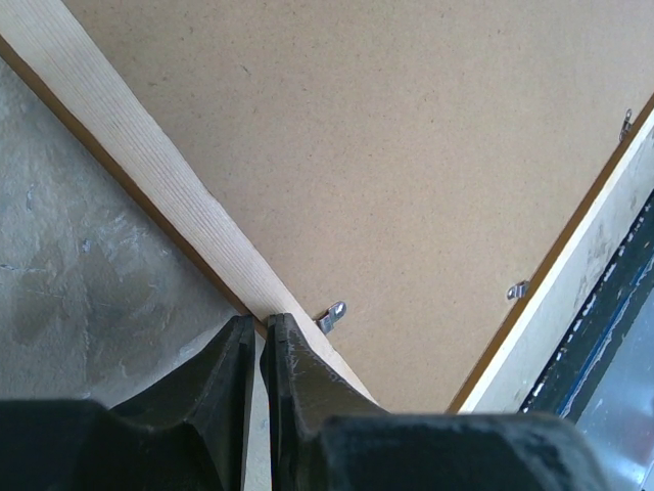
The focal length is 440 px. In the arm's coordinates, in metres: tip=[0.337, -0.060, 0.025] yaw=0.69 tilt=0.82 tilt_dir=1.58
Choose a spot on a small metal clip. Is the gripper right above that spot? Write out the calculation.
Small metal clip: at (518, 291)
Going straight down, the gripper lands at: (250, 316)
Gap right in the picture ≈ 0.197 m
Gap up in the picture ≈ -0.029 m (measured in the arm's xy plane; from this camera angle, the point appears above the landing spot)
Picture right, in the arm's axes = (cos(yaw), sin(yaw)) = (cos(0.69), sin(0.69)) = (0.771, 0.637)
Picture up, in the arm's axes = (-sin(yaw), cos(yaw)) = (-0.637, 0.771)
Move = gap right × picture right + gap up × picture up = 0.197 × (0.771, 0.637) + (-0.029) × (-0.637, 0.771) = (0.170, 0.103) m
New position = tip + move = (0.337, -0.060) + (0.170, 0.103) = (0.507, 0.043) m
Distance to move = √(0.170² + 0.103²) = 0.199 m
Lined up (within 0.02 m)? 0.199 ≥ 0.02, so no
